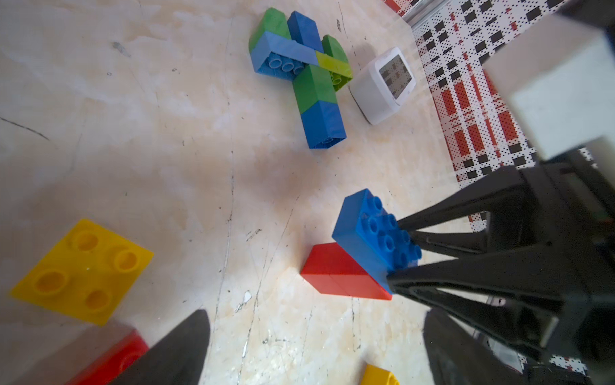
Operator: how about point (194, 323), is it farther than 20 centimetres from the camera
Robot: no
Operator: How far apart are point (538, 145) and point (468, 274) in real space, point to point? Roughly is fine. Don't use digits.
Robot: six centimetres
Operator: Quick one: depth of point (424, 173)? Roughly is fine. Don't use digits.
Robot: forty-five centimetres
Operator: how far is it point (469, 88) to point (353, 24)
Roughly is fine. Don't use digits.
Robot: thirty-nine centimetres
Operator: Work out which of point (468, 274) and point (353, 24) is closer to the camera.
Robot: point (468, 274)
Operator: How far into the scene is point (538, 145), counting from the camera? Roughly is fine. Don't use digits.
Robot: seven centimetres
